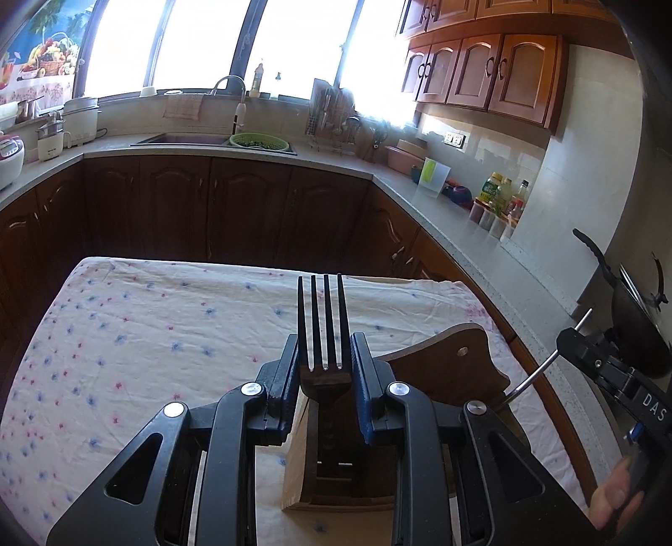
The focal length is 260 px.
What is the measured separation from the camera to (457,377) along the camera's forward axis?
0.13 metres

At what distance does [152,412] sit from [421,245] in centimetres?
76.7

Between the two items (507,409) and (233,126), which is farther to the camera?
(233,126)

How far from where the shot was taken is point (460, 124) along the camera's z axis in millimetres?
1213

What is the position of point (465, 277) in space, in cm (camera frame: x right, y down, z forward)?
(34.1, 0.3, 55.8)

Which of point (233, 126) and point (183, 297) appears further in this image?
point (233, 126)

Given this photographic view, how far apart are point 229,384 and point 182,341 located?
0.08 m

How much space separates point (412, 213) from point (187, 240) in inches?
39.55

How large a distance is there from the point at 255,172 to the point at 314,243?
45.4 cm

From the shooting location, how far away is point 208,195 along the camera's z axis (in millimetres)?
1027

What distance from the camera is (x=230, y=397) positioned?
73 millimetres

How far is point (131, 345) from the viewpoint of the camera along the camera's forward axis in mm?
237

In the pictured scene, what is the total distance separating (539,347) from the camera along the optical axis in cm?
33.5

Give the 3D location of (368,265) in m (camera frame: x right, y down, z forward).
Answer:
(0.193, -0.044, 1.088)

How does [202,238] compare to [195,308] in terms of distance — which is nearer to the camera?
[195,308]

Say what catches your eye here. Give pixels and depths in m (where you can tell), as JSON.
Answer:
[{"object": "fork", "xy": [325, 381], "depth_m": 0.108}, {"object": "wooden holder", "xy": [336, 458]}]

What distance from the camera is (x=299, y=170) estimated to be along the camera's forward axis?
1045 millimetres

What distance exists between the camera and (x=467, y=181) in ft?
3.87
